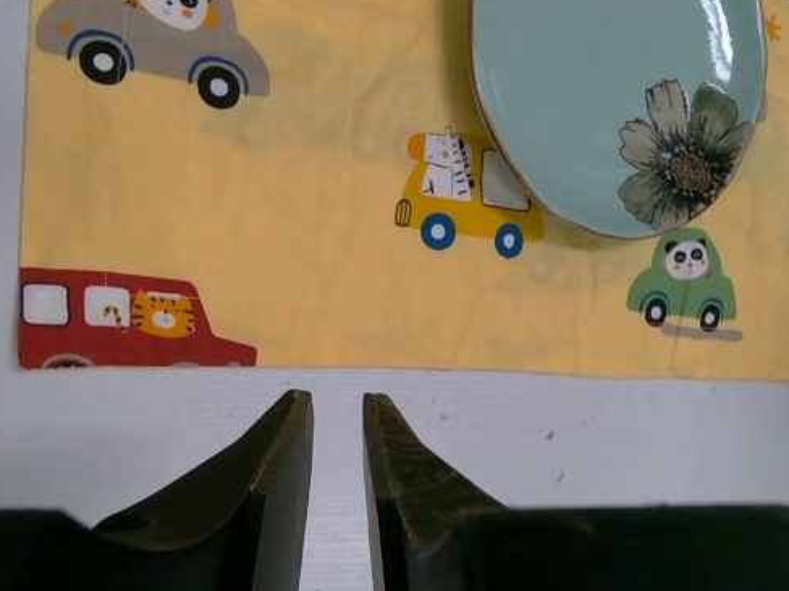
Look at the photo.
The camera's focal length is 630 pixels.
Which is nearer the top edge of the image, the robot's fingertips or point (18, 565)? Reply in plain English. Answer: The robot's fingertips are nearer the top of the image than point (18, 565).
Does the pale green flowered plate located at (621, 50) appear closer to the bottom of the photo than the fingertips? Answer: No.
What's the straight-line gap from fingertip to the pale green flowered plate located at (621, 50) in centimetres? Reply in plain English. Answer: Around 29.4 cm, I'd say.
